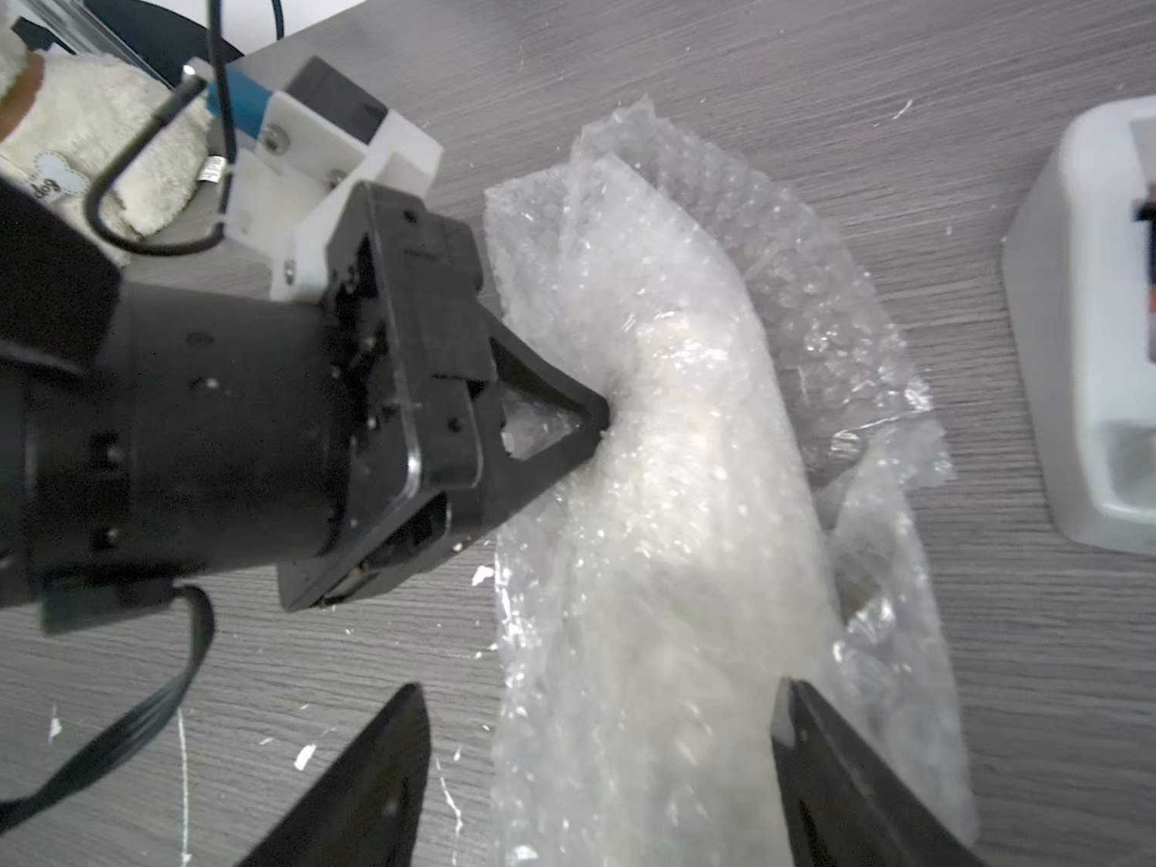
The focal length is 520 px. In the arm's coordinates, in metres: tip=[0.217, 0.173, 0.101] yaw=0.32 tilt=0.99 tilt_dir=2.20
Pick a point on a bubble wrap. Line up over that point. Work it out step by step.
Bubble wrap: at (667, 574)
Going straight down, the gripper lands at: (663, 702)
Offset right in the picture ≈ 0.001 m
Offset up in the picture ≈ 0.026 m
Picture right, in the arm's axes = (cos(yaw), sin(yaw)) = (cos(0.32), sin(0.32)) = (0.949, 0.315)
Picture up, in the arm's axes = (-sin(yaw), cos(yaw)) = (-0.315, 0.949)
Move = offset right × picture right + offset up × picture up = 0.001 × (0.949, 0.315) + 0.026 × (-0.315, 0.949) = (-0.007, 0.025) m
Target = tip + move = (0.217, 0.173) + (-0.007, 0.025) = (0.210, 0.198) m
Distance to move = √((-0.007)² + 0.025²) = 0.026 m
Lined up to begin with (within 0.02 m)? 0.026 ≥ 0.02, so no
